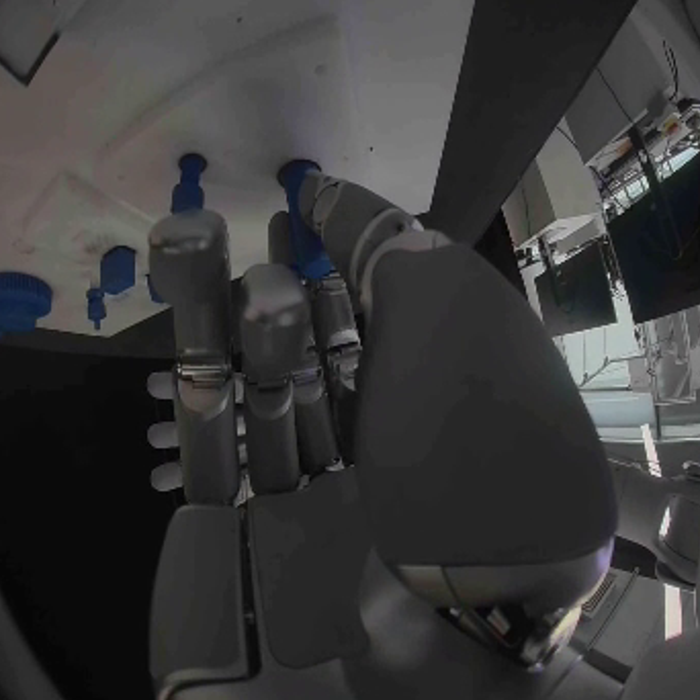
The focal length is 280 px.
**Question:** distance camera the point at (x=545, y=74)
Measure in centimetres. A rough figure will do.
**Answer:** around 9 centimetres

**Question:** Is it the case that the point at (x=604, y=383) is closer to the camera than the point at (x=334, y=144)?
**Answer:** no

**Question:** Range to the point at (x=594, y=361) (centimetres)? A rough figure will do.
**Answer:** around 227 centimetres

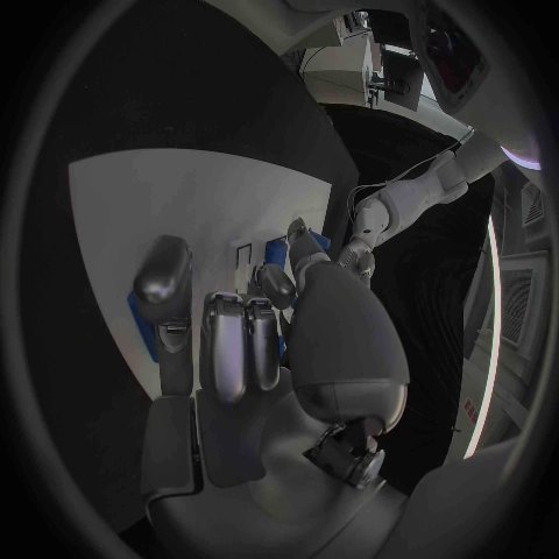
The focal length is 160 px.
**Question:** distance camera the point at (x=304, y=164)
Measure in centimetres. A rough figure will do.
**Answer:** around 22 centimetres

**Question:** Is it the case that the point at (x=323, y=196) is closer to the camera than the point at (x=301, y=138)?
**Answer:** no

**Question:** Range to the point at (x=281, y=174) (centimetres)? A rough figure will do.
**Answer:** around 18 centimetres

